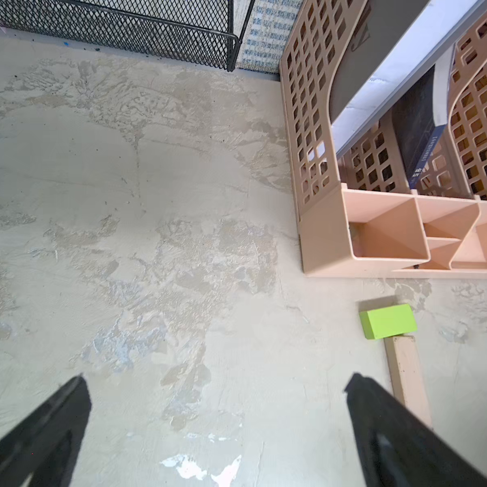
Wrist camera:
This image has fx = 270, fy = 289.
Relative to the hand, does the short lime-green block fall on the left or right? right
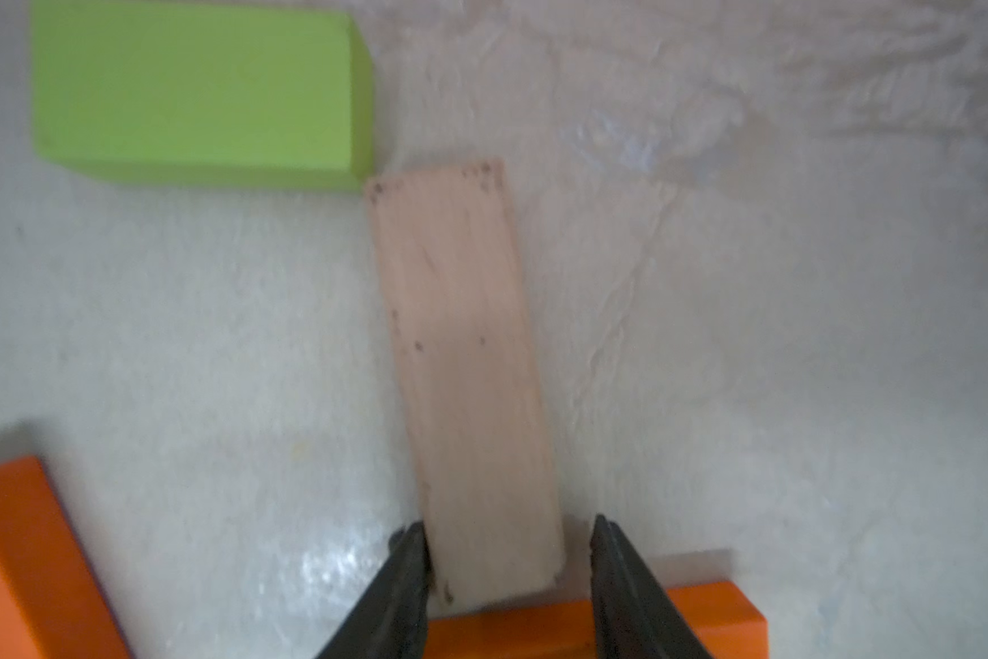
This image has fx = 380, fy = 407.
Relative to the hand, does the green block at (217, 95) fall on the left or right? left
